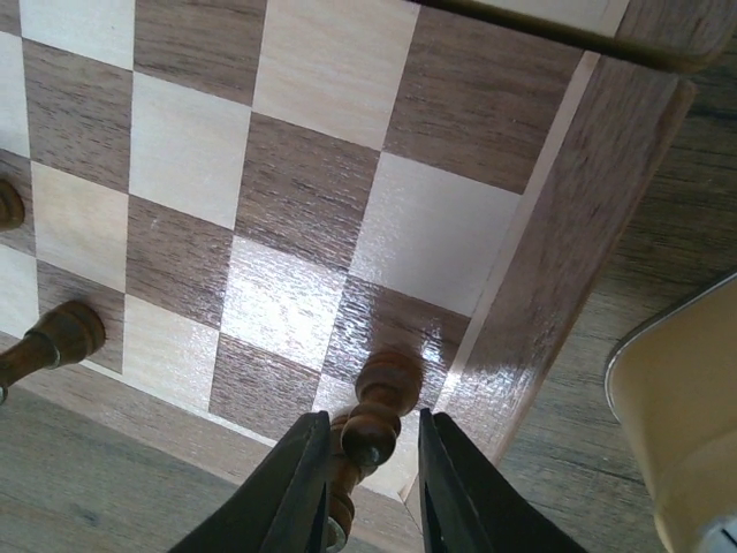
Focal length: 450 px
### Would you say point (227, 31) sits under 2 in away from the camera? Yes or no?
no

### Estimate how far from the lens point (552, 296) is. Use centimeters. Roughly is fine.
Point (552, 296) sits about 10 cm away.

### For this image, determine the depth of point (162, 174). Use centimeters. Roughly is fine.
Looks like 11 cm.

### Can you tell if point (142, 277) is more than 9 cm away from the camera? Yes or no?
yes

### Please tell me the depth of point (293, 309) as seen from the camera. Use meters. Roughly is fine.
About 0.12 m from the camera.

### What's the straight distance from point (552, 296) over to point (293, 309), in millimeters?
62 mm or so.

